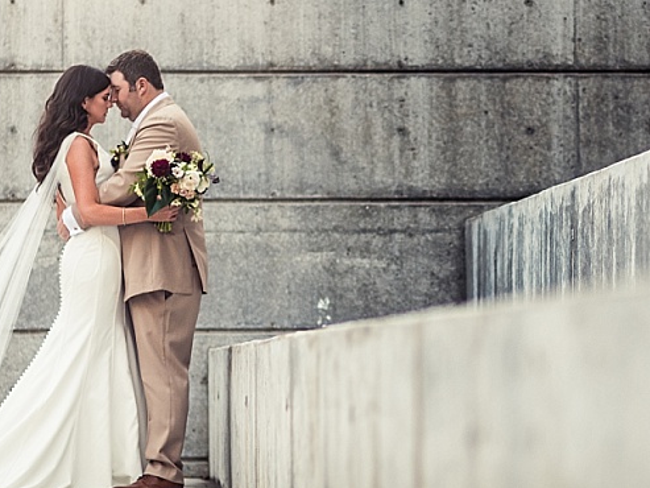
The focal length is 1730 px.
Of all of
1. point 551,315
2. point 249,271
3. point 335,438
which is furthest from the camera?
point 249,271

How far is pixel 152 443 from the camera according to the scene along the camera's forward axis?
27.3 feet

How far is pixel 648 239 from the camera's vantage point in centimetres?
674

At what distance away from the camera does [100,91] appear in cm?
898

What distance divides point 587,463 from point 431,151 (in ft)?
31.3

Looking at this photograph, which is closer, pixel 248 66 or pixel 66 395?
pixel 66 395

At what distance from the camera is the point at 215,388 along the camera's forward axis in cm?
985

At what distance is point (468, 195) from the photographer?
11.8 meters

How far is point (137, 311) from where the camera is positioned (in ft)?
27.8

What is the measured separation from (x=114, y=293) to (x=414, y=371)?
211 inches

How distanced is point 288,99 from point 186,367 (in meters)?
3.77

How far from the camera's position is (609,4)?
1183 centimetres

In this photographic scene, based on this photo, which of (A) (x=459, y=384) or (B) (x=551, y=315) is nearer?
(B) (x=551, y=315)

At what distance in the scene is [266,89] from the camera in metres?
11.8

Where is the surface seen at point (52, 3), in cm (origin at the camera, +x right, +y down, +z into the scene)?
(-184, -163, 1186)

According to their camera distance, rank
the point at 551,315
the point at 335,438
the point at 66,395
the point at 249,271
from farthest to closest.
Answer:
the point at 249,271 > the point at 66,395 > the point at 335,438 > the point at 551,315

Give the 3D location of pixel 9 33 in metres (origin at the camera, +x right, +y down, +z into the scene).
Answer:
(-2.12, -1.42, 11.85)

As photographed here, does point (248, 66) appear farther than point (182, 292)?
Yes

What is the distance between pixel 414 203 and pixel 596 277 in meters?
4.18

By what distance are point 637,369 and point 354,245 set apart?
9.72 m

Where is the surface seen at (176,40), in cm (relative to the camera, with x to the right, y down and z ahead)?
(-101, -138, 1185)

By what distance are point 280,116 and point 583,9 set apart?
221cm

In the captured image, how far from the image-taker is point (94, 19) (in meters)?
11.9
